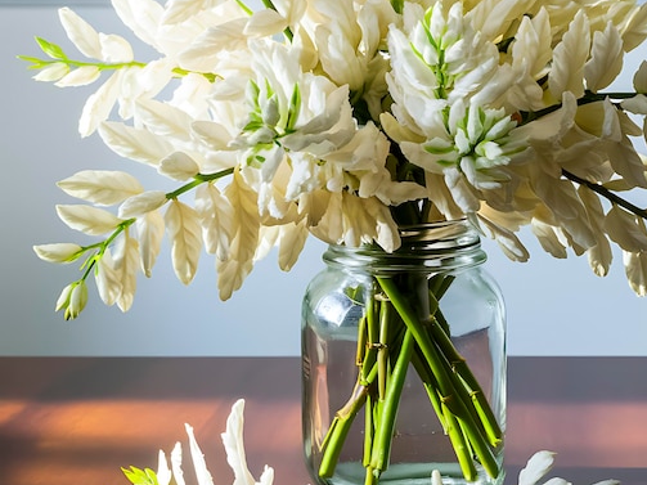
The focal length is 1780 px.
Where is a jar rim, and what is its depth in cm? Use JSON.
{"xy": [417, 248], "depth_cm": 86.6}
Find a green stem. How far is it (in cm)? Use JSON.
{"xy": [443, 380], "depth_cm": 86.8}
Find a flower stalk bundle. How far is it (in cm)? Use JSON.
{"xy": [401, 93], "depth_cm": 76.4}
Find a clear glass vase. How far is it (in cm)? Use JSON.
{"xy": [405, 368], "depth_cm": 86.8}
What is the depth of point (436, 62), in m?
0.728
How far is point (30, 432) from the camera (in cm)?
105.9
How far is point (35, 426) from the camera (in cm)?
107.2
